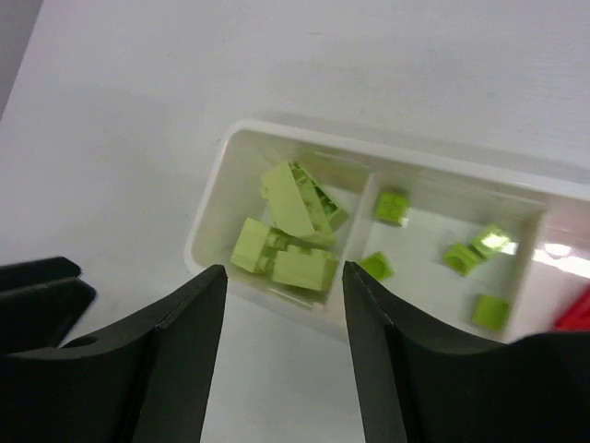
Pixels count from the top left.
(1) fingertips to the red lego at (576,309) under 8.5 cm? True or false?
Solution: false
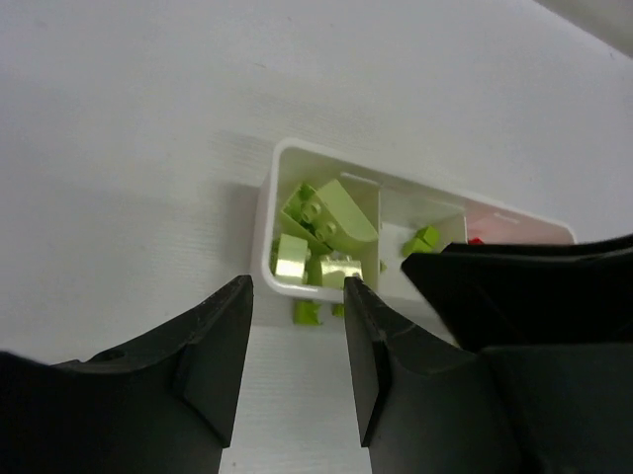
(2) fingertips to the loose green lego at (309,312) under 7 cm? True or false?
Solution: false
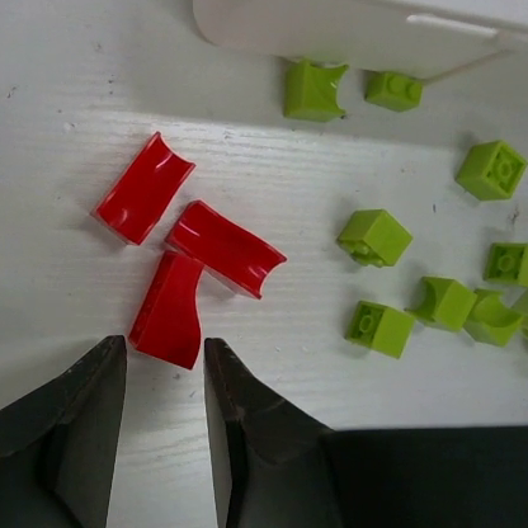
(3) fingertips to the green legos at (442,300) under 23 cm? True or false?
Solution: true
